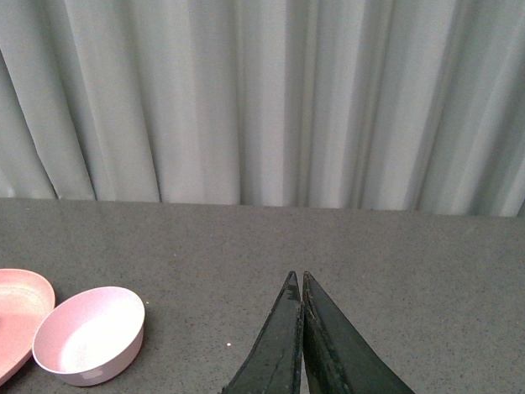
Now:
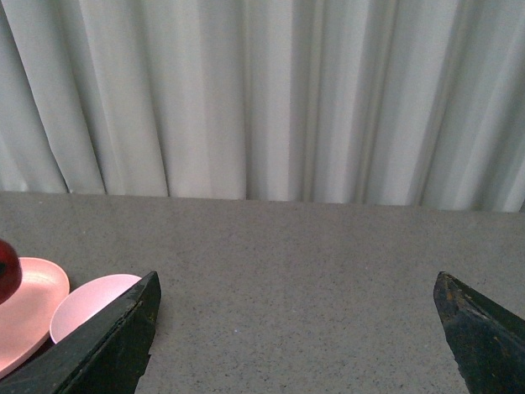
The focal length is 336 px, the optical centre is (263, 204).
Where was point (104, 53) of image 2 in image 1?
[91, 55]
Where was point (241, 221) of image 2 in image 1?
[235, 227]
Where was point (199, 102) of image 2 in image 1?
[191, 106]
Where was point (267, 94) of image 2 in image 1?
[261, 97]
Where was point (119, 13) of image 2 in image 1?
[106, 13]
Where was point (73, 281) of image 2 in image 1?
[60, 292]
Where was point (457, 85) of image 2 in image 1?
[454, 87]
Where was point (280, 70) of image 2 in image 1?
[274, 73]
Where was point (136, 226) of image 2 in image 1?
[126, 233]
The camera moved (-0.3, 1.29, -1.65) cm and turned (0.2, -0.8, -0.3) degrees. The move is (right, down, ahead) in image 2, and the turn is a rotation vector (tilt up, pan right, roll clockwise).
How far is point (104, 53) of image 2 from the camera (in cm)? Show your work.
Match in image 1: (91, 55)
Lens distortion: small
Corrected for the turn = (91, 55) rotated by (-0.2, 0.8, 0.3) degrees = (98, 57)
Parallax in x = 98 - 104 = -6 px, too small to triangulate
Depth by eye ≈ 58.4 cm
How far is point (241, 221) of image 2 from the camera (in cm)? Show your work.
Match in image 1: (235, 227)
Lens distortion: small
Corrected for the turn = (235, 227) rotated by (-0.2, 0.8, 0.3) degrees = (240, 228)
Parallax in y = 228 - 221 = 7 px, too small to triangulate
Depth by eye ≈ 67.2 cm
